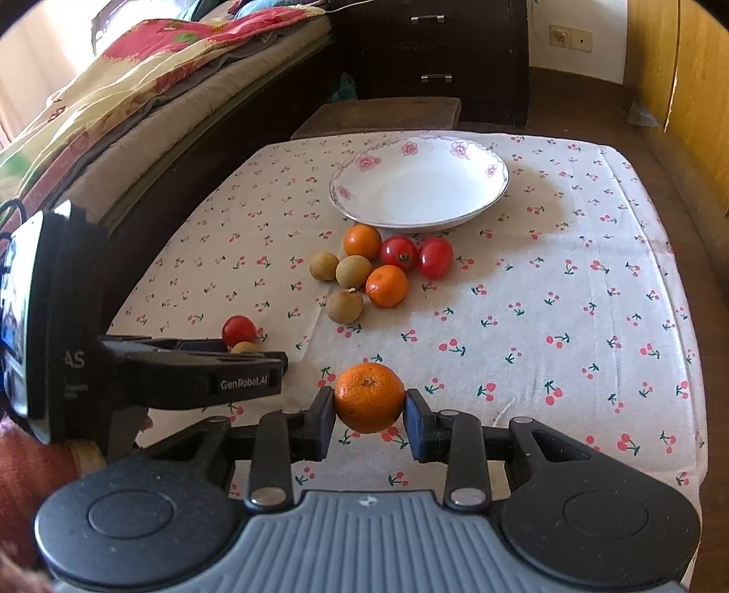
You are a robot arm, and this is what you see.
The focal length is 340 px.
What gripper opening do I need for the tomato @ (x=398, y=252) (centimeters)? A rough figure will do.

3 cm.

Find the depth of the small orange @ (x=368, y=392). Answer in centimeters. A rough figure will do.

13 cm.

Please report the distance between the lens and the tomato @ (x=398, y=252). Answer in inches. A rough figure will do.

11 in.

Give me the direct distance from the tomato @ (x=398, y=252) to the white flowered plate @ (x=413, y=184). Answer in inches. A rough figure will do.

5 in.

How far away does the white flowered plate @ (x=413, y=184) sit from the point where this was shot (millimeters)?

353 mm.

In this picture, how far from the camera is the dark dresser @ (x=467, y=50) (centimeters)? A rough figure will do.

71 cm.

